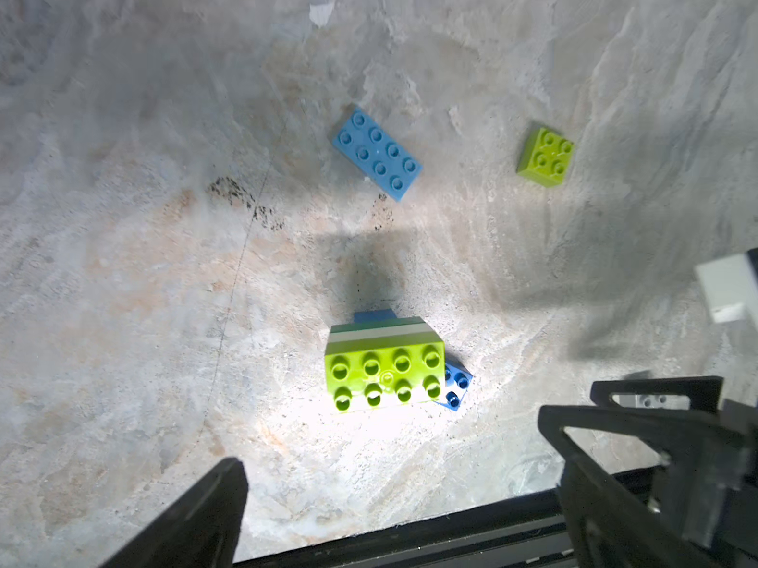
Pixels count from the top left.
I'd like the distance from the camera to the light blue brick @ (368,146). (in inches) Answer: 9.5
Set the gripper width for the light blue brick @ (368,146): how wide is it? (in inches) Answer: 1.3
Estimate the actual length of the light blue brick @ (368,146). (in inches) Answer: 2.5
